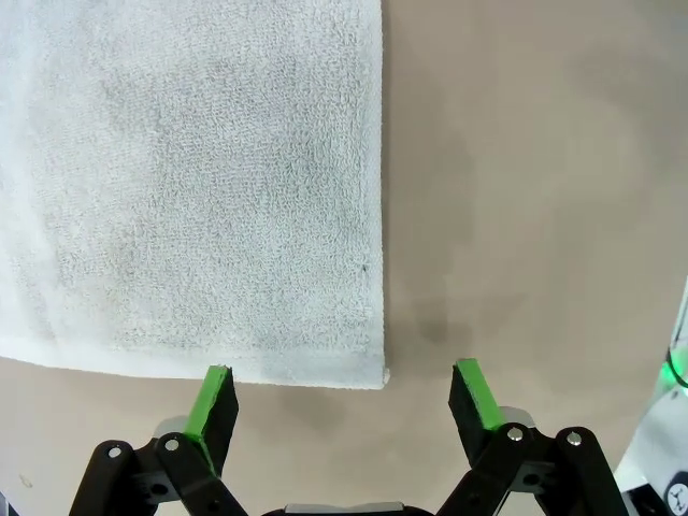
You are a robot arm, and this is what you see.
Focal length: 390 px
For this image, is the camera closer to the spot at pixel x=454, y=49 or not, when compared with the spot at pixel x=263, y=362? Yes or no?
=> Yes
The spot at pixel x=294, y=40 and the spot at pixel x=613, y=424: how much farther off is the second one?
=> Approx. 5.1 centimeters
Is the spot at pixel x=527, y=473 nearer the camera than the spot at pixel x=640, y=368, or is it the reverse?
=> The spot at pixel x=527, y=473
